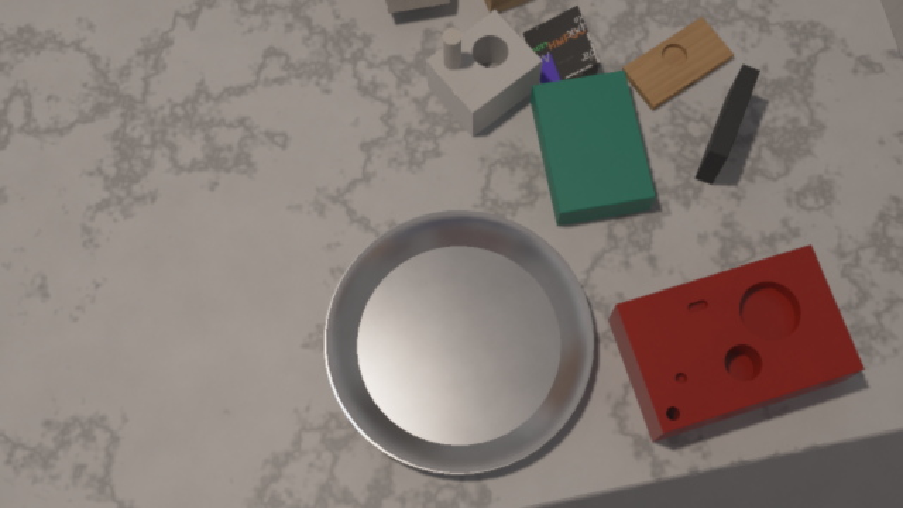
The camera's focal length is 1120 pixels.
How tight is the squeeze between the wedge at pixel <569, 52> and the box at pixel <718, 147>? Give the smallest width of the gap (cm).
11.8 centimetres

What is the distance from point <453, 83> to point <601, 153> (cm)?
14.3 centimetres

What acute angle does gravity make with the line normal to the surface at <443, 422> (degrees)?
0°

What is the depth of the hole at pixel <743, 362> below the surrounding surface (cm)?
2.9 centimetres

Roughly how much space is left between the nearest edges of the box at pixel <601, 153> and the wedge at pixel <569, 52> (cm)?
1.0 centimetres

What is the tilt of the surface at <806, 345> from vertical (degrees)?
90°

